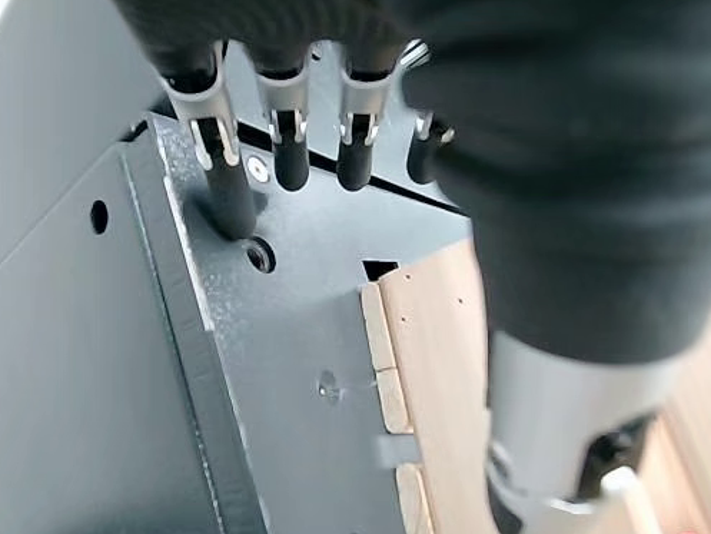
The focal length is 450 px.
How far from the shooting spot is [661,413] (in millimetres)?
137

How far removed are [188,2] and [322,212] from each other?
0.435 feet

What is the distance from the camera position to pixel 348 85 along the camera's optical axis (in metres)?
0.134

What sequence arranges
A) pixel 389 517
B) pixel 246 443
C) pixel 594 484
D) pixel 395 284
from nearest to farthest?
pixel 594 484, pixel 246 443, pixel 389 517, pixel 395 284

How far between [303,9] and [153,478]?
0.464ft

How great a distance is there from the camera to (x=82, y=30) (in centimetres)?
17.5

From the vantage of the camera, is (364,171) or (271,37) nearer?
(271,37)

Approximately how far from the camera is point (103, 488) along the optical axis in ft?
0.507

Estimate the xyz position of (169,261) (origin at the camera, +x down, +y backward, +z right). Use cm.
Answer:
(-0.2, -14.0, -5.9)

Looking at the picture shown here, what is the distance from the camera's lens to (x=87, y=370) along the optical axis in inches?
6.38

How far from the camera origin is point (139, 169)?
0.491 feet

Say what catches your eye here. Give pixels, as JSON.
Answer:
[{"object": "dark grey table", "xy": [79, 381]}]

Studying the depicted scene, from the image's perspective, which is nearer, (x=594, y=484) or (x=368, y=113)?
(x=594, y=484)

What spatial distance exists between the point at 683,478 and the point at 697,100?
0.129m

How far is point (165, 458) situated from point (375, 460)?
0.077m

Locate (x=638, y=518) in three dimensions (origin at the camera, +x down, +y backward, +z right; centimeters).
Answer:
(7.4, -12.9, 8.3)

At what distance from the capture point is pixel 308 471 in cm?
13.8

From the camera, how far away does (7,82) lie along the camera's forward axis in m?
0.209
